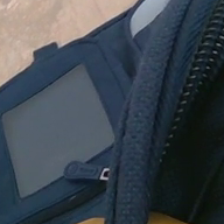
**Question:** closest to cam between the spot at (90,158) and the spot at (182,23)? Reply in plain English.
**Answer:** Going with the spot at (182,23).

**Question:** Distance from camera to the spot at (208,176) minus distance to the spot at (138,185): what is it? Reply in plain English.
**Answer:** Close to 2.2 cm.

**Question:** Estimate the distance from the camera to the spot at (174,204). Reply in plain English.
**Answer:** Estimated at 10.1 cm.

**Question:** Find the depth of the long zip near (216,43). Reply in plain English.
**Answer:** 9.6 cm or so.

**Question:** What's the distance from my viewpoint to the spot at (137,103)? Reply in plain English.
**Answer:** 8.3 cm, roughly.

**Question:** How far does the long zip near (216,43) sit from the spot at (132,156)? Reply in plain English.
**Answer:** Estimated: 3.3 cm.

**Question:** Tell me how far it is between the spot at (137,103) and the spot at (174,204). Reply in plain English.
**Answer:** I get 2.9 cm.

